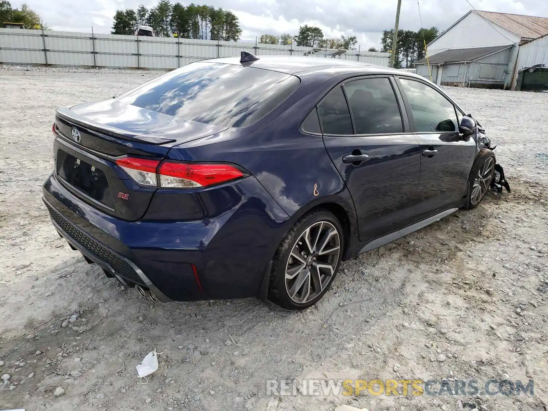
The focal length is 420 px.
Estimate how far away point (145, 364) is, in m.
2.416
